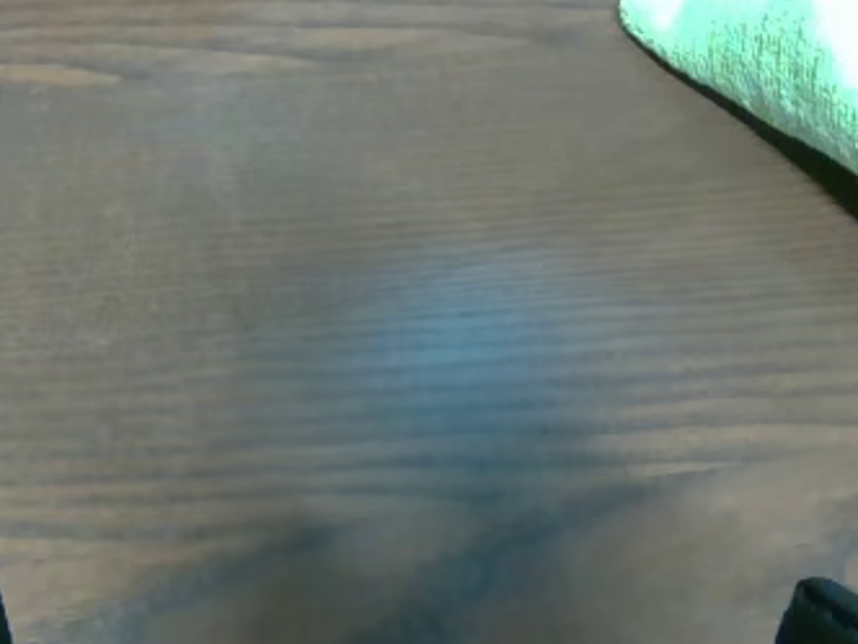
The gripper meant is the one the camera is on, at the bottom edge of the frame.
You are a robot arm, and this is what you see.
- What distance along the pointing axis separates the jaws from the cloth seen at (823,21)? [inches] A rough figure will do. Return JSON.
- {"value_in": 9}
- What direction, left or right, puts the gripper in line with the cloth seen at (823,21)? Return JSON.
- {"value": "right"}
